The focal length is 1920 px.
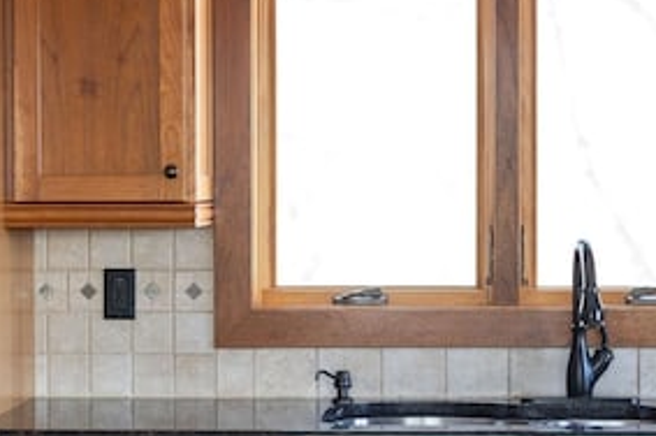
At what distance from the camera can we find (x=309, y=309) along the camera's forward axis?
14.0ft

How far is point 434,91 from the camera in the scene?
4344 millimetres

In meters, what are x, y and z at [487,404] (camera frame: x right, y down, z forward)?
(0.35, 0.41, 4.15)

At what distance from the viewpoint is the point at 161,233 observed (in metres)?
4.29

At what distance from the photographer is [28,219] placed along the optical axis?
4015mm

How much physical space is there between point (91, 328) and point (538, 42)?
1184 mm

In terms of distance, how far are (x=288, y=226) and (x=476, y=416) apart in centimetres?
62

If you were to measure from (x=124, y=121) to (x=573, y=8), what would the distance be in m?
1.05

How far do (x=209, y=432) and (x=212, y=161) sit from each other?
794mm

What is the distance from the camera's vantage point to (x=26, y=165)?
400cm

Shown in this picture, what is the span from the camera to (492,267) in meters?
4.27

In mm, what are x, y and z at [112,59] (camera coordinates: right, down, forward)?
(-443, -327, 4013)

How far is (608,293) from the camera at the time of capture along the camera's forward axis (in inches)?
168

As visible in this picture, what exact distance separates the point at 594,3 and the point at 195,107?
95 centimetres

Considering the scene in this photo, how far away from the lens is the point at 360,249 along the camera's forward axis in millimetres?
4368

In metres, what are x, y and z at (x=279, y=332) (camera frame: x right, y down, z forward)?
(-0.11, 0.25, 4.27)

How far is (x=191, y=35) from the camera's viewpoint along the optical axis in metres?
4.03

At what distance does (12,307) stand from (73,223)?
0.79ft
